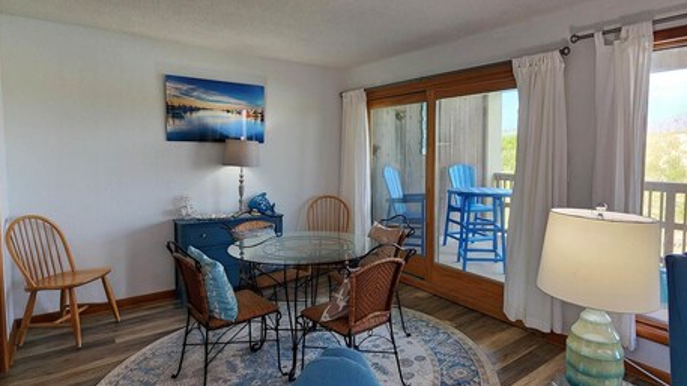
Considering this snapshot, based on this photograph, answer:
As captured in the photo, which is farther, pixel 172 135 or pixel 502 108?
pixel 172 135

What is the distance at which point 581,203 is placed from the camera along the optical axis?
8.84ft

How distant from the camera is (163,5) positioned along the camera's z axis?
9.66 ft

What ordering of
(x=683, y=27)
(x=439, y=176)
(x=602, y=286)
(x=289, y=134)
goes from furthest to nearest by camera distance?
(x=289, y=134) → (x=439, y=176) → (x=683, y=27) → (x=602, y=286)

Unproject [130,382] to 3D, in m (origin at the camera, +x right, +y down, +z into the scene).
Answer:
(-1.23, 1.11, 2.62)

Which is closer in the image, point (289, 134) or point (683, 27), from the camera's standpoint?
point (683, 27)

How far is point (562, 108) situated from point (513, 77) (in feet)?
1.77

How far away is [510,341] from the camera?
9.57ft

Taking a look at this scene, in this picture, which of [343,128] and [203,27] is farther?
[343,128]

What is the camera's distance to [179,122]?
401 centimetres

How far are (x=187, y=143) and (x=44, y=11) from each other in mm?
1390

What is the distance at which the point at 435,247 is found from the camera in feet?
13.1

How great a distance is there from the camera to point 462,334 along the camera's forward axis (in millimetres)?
3079

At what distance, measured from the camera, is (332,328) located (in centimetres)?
234

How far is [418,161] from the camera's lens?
13.6 ft

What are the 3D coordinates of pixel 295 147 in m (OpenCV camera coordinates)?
(-0.51, -0.51, 4.67)

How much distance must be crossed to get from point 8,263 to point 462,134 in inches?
147

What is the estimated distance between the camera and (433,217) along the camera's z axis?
3.97 m

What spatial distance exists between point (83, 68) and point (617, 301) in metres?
4.08

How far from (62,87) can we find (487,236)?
377cm

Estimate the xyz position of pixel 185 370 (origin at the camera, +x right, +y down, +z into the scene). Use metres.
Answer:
(-0.96, 1.10, 2.72)

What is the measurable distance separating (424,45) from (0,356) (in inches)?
150

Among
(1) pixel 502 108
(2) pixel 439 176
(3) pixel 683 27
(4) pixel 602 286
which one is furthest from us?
(2) pixel 439 176
